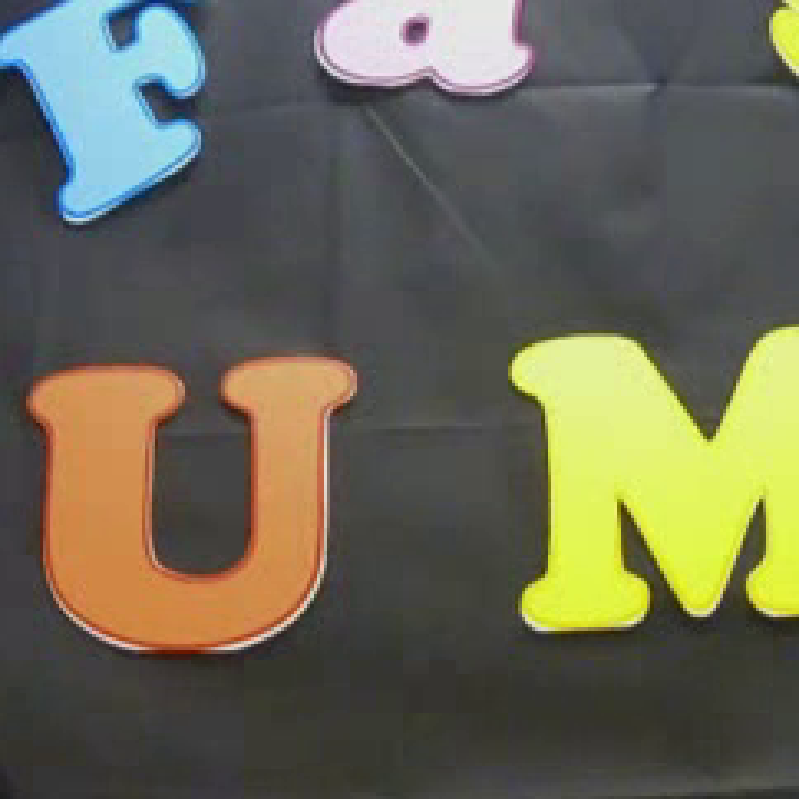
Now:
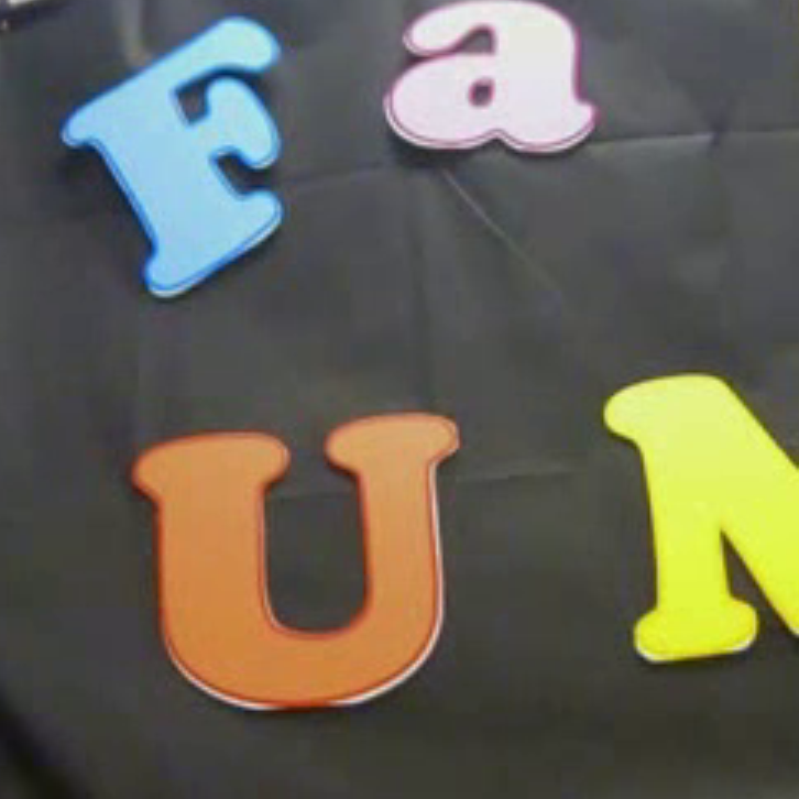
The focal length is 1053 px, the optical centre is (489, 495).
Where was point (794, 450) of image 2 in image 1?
[705, 421]
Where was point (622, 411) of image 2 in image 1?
[529, 367]
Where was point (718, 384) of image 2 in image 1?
[632, 346]
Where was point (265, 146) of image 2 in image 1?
[191, 76]
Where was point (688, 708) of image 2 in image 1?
[571, 682]
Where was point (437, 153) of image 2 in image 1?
[364, 90]
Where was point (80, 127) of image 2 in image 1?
[9, 49]
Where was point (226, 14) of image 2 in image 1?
out of view
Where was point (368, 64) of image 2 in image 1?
out of view
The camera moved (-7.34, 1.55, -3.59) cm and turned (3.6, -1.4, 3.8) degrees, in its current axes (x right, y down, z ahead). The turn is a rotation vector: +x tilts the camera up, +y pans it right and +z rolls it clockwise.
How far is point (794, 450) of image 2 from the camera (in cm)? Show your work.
In image 1: (705, 421)
Lens distortion: too large to triangulate
Estimated depth ≈ 92.2 cm
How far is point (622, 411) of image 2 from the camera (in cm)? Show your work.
In image 1: (529, 367)
Lens distortion: too large to triangulate
Estimated depth ≈ 94.6 cm
